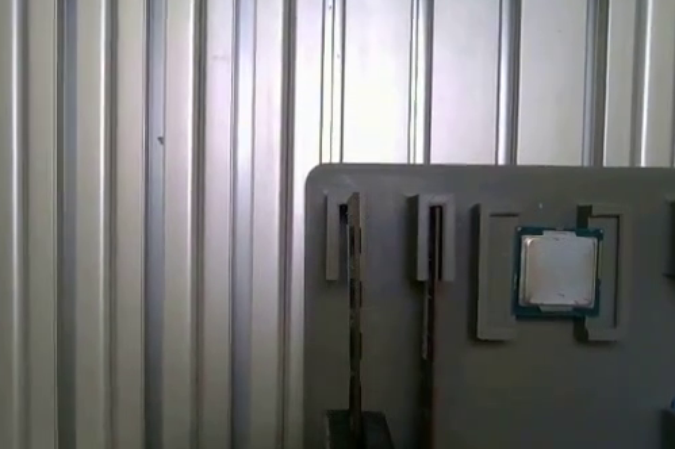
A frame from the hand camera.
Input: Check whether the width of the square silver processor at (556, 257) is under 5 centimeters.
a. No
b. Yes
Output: b.
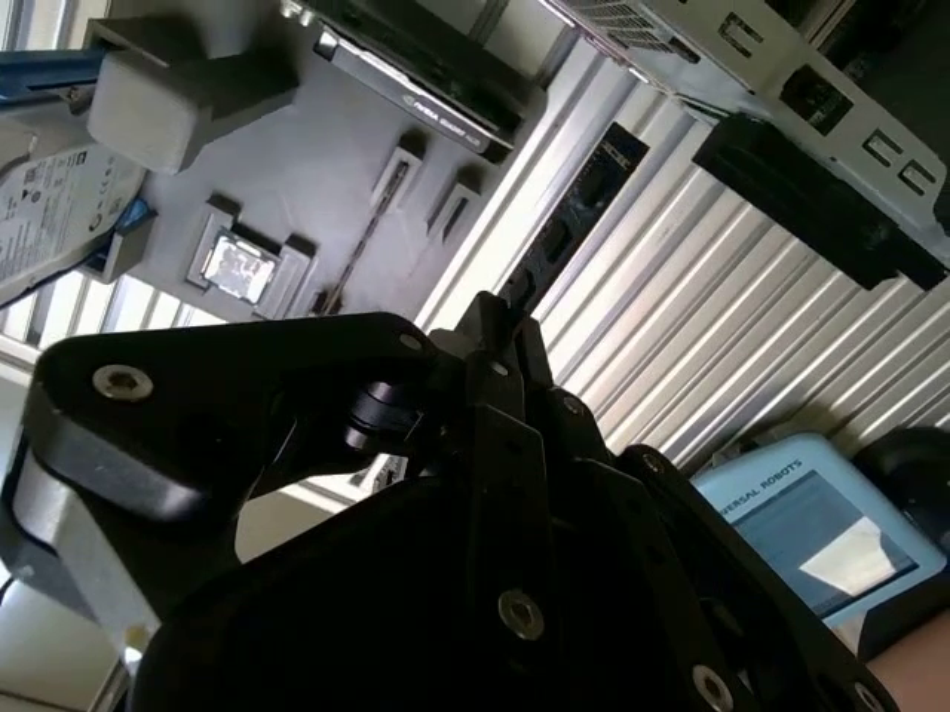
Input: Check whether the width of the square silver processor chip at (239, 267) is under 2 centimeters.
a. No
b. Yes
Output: a.
